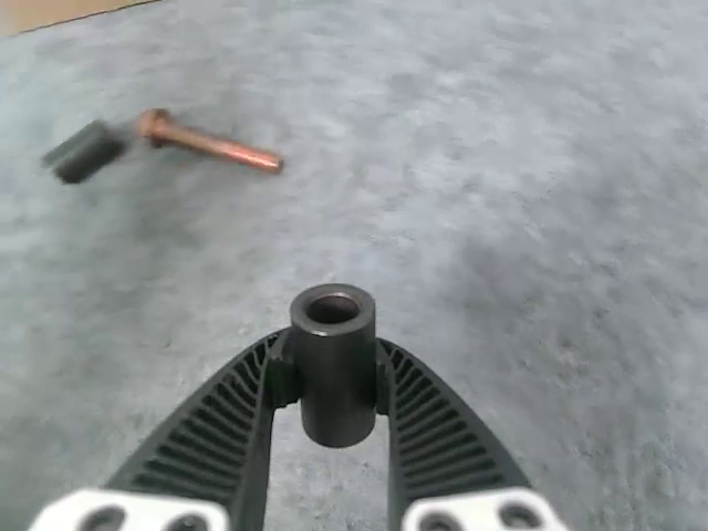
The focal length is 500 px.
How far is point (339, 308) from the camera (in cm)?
12.6
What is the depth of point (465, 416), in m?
0.097
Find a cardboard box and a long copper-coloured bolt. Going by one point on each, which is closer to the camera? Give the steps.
Cardboard box: pixel (25, 21), depth ~ 29.1 cm
Long copper-coloured bolt: pixel (156, 124), depth ~ 25.3 cm
Compare the depths: 25.3 < 29.1
Answer: long copper-coloured bolt
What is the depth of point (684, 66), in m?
0.247
